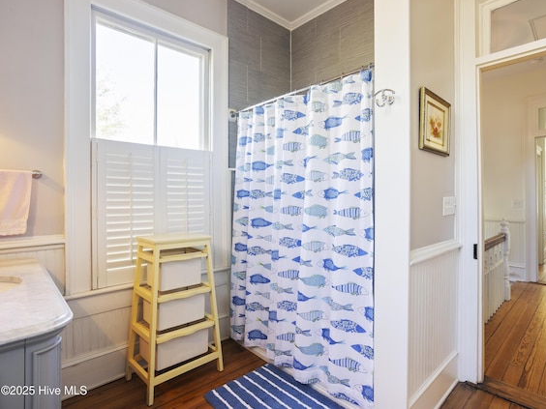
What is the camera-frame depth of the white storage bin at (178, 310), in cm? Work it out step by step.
Edge pixels: (142, 316), (205, 309)
Physical size parallel to the image plane ≈ 39.4 cm
Size in the image = sqrt((205 - 142)^2 + (316 - 309)^2) = 63 px
Focal length ≈ 290 px
Depth = focal length * physical size / size in the image = 290 * 39.4 / 63 = 181.4 cm
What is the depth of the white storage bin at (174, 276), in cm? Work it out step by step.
Edge pixels: (146, 278), (201, 272)
Physical size parallel to the image plane ≈ 34.5 cm
Size in the image = sqrt((201 - 146)^2 + (278 - 272)^2) = 55 px
Depth = focal length * physical size / size in the image = 290 * 34.5 / 55 = 181.9 cm
